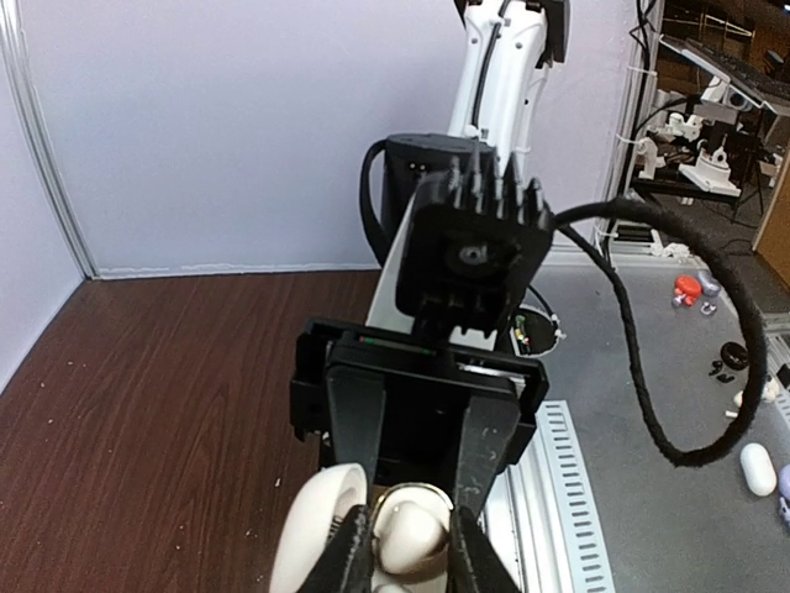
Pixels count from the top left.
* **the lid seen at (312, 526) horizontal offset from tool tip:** left: 0.021 m
